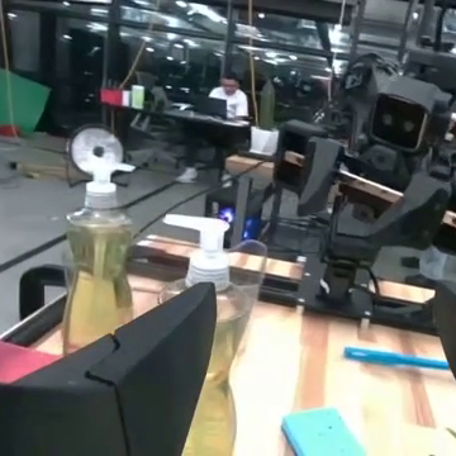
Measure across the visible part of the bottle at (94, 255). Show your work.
True size ~ 5.0 cm
Endpoints: (72, 255), (126, 255)
Size in the image = 126 - 72 = 54 px
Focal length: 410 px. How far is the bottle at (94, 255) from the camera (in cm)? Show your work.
Distance = focal length * true size / size in the image = 410 * 5.0 / 54 = 38.0 cm
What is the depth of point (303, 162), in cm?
36.9
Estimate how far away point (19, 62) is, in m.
4.607
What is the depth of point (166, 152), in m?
4.329
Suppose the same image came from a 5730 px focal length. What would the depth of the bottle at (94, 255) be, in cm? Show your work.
Distance = focal length * true size / size in the image = 5730 * 5.0 / 54 = 530.6 cm
